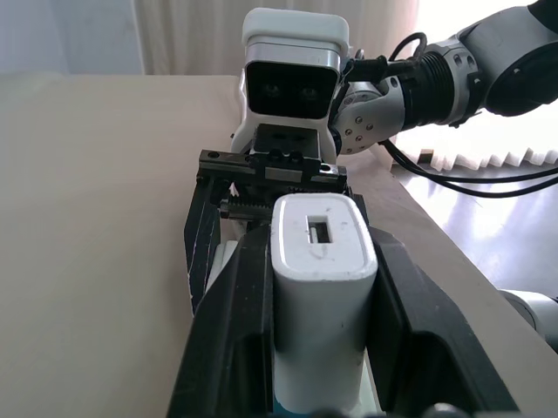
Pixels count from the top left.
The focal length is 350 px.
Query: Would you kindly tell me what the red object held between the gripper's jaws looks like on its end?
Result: The held object is actually white, and its end has a small rectangular slot.
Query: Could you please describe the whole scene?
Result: A black gripper holds a white, rounded block with a small rectangular slot in its end, over a plain light-coloured tabletop. Beyond it is another robot arm in white, grey and black, with dark cables hanging beside it. Pale curtains and a shiny floor can be seen in the background.
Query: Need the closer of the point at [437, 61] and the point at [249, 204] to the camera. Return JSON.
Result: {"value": "point at [249, 204]"}
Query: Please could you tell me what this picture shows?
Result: It shows a close view of a black robotic gripper grasping a white object that looks like a USB charger, with another robot arm behind it.
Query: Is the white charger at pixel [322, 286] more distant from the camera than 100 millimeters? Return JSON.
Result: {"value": false}
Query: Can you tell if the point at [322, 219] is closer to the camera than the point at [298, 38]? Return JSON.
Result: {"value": true}
